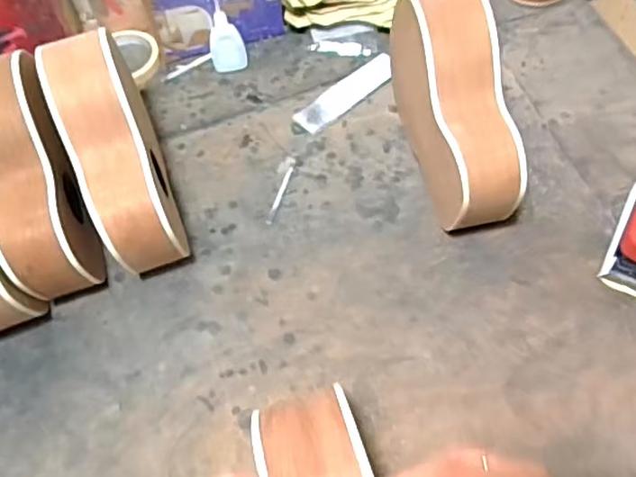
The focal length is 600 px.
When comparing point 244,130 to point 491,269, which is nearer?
point 491,269

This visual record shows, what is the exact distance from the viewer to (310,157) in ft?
2.304

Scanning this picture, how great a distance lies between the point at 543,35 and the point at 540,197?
0.818ft

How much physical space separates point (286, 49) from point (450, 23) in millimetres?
290

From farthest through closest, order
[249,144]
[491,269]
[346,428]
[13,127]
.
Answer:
[249,144] → [491,269] → [13,127] → [346,428]

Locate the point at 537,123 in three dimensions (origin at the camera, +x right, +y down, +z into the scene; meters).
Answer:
(0.259, -0.135, 0.709)

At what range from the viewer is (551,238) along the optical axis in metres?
0.636

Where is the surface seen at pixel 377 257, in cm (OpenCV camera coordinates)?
(6.3, 2.1, 63.9)

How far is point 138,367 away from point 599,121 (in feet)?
1.914

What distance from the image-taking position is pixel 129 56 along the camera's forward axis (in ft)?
2.593

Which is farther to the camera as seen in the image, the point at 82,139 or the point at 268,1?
the point at 268,1

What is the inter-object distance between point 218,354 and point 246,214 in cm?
16.0

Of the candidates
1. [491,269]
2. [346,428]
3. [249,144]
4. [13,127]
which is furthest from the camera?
[249,144]

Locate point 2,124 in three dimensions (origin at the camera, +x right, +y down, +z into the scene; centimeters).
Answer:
(-28.5, -10.3, 54.2)

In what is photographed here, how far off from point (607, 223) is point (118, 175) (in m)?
0.499

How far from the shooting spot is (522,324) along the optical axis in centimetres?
59.7

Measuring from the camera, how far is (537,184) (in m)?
0.670

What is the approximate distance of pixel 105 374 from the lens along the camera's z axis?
59.6cm

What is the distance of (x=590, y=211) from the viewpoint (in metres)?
0.649

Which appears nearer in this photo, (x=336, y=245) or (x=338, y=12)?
(x=336, y=245)

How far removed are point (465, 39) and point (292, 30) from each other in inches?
12.32

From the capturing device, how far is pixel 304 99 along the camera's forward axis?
745 mm

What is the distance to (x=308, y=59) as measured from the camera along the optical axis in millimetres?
775
